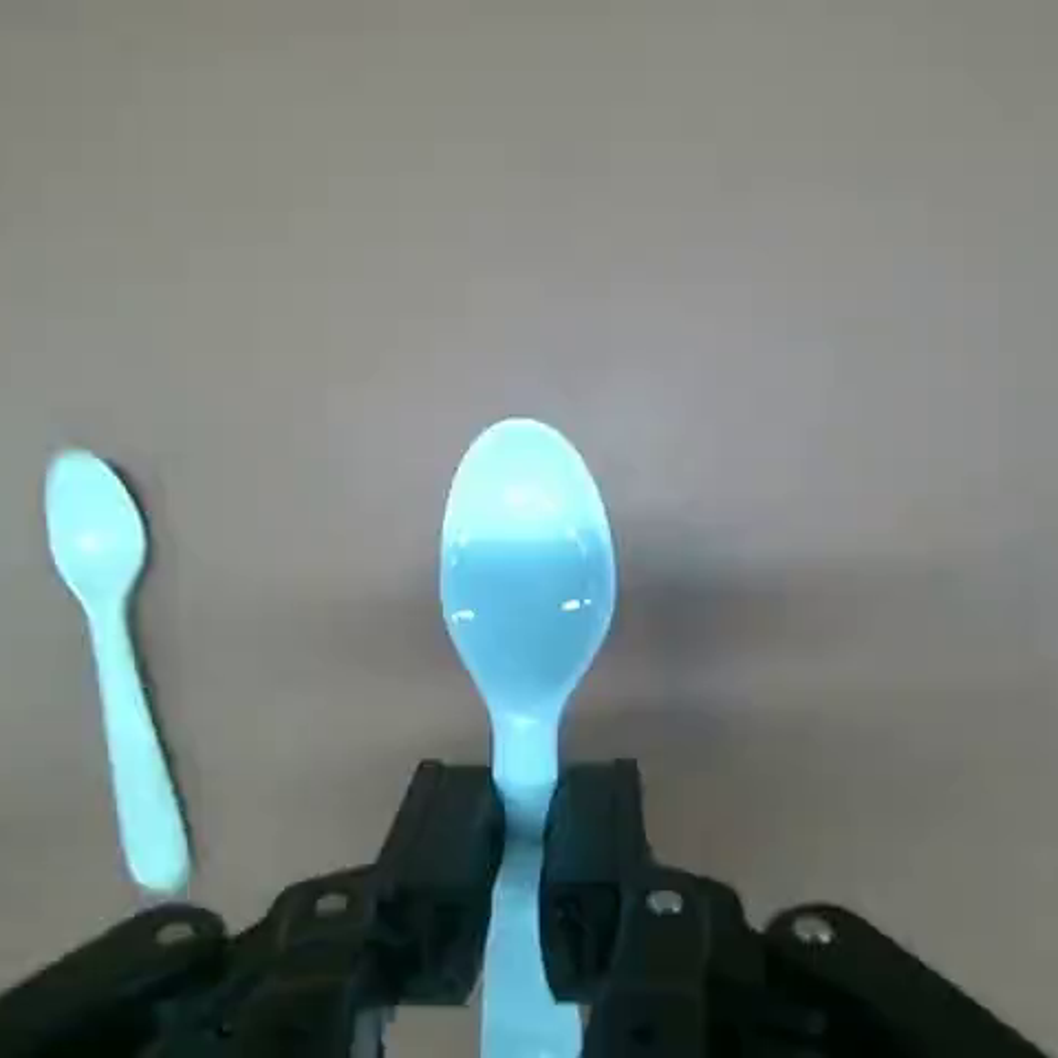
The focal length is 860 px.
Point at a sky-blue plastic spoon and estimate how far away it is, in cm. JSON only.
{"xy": [98, 541], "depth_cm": 30.0}
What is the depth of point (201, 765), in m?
0.308
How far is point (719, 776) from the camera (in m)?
0.304
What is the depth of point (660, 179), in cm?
29.7
